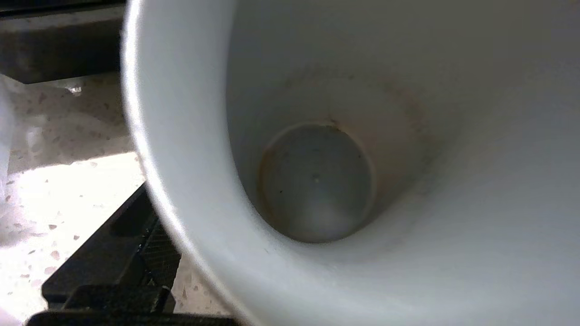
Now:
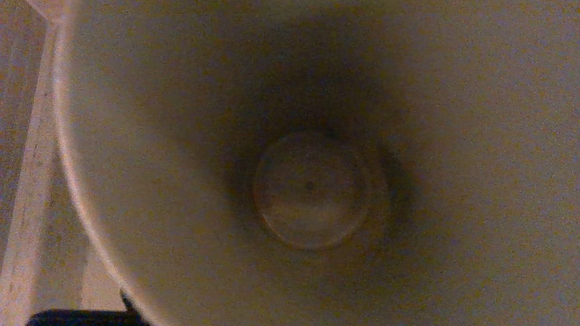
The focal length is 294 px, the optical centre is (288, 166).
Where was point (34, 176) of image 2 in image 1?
out of view
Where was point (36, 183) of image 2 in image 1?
out of view
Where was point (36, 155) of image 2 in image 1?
out of view
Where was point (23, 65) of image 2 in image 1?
out of view
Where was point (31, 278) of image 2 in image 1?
out of view
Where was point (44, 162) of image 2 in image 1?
out of view
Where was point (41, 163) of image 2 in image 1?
out of view
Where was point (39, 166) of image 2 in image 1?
out of view
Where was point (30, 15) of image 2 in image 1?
out of view
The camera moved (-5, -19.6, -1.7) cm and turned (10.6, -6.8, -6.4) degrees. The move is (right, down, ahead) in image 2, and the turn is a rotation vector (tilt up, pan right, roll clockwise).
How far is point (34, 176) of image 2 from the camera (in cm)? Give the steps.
In image 1: out of view, so can't triangulate
Estimated depth: about 18.8 cm
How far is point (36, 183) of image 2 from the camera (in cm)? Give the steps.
In image 1: out of view, so can't triangulate
Estimated depth: about 18.8 cm
